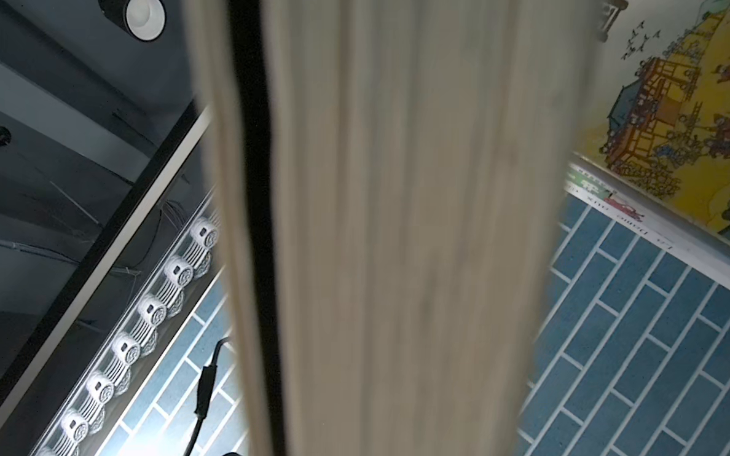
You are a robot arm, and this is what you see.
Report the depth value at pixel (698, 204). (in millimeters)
210 mm
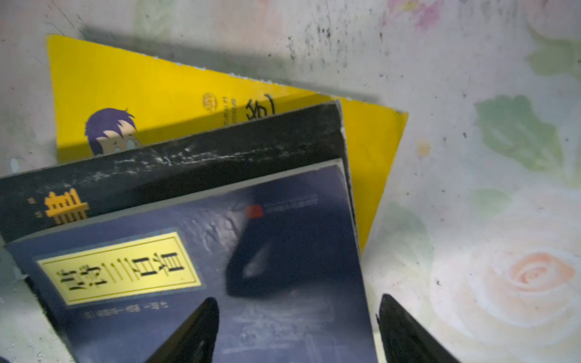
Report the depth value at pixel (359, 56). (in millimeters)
115 mm
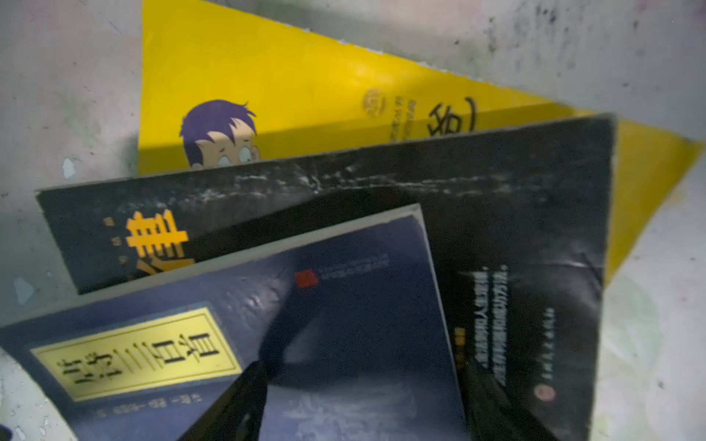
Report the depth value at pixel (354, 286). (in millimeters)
78 mm
